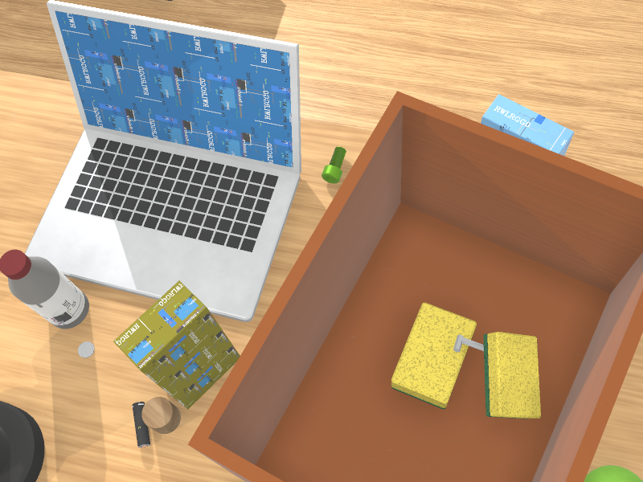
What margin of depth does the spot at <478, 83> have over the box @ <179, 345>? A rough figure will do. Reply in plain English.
The additional distance from the camera to the spot at <478, 83>, beyond the box @ <179, 345>, is 111 cm.

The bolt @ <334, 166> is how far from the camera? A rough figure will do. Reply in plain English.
Along the camera's viewing axis, the bolt @ <334, 166> is 95 cm out.

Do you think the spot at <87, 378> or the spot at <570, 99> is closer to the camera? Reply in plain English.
Depth-wise, of the spot at <87, 378> and the spot at <570, 99>, the nearer is the spot at <87, 378>.

